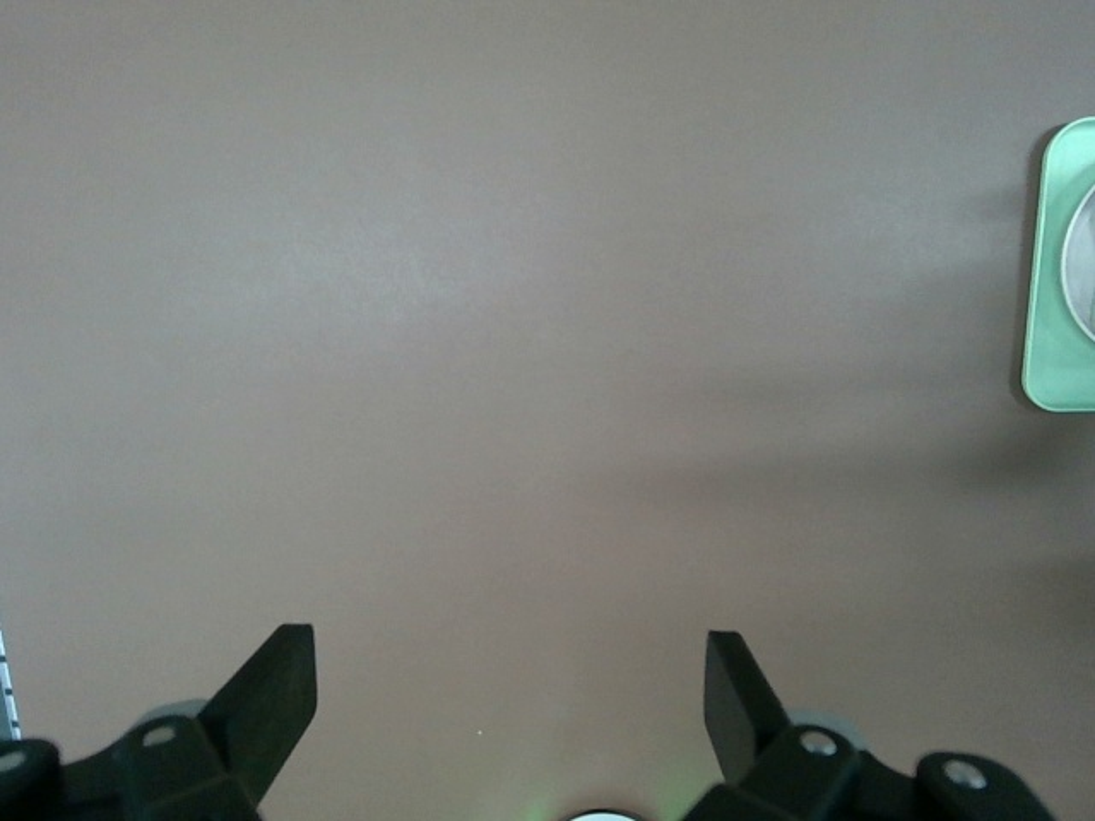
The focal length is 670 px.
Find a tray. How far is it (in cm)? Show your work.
Position in the image: (1058, 272)
Opposite edges: (1057, 132), (1057, 413)
Span in the image = 413 − 132 = 281 px
Actual span ≈ 25.7 cm
Depth = focal length × actual span ÷ span in the image = 670 × 25.7 ÷ 281 = 61.3 cm
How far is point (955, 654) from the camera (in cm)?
67.2
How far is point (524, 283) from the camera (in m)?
0.638
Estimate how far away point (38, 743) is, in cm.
10.9
